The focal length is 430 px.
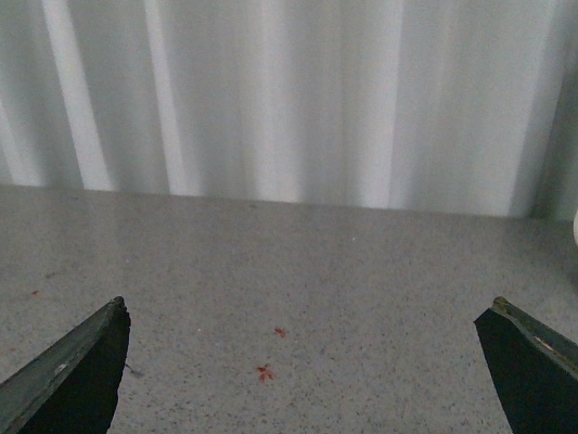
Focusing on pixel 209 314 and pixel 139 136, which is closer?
pixel 209 314

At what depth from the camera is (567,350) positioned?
0.264ft

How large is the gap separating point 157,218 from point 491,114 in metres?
0.480

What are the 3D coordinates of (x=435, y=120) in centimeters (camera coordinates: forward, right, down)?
(58.2, 19.3, -12.7)

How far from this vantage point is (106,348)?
0.275ft

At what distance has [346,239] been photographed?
562 mm

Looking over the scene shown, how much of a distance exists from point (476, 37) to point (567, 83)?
0.405 ft

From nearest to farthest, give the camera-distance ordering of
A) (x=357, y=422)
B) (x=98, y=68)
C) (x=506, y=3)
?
1. (x=357, y=422)
2. (x=506, y=3)
3. (x=98, y=68)

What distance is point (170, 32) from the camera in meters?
0.589

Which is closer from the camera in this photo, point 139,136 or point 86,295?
point 86,295

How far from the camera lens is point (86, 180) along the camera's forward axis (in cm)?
71.9

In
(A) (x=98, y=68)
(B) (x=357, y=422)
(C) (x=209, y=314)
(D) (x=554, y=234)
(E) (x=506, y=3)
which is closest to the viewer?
(B) (x=357, y=422)

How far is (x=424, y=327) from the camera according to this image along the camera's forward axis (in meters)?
0.381

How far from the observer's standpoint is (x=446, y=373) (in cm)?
32.6

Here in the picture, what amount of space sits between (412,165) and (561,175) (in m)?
0.187

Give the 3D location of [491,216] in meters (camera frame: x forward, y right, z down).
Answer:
(0.618, 0.283, -0.001)

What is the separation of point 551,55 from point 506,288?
0.973ft

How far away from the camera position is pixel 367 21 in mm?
551

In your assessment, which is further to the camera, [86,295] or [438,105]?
[438,105]

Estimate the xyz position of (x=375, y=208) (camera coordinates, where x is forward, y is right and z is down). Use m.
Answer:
(0.643, 0.127, -0.012)

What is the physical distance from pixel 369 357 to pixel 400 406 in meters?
0.052

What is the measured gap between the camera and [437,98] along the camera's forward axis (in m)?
0.573

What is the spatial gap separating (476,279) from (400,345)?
0.500ft
